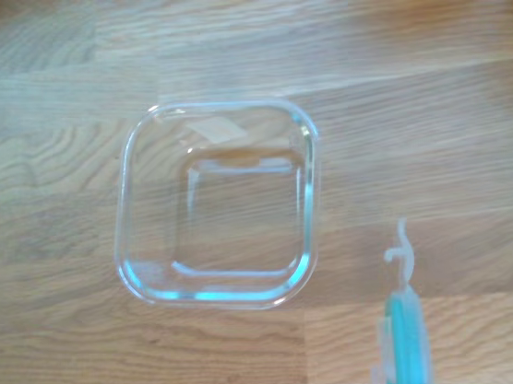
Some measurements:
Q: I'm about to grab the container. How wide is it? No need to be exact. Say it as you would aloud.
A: Fifteen centimetres.
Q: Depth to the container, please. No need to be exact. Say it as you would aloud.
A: Forty centimetres.
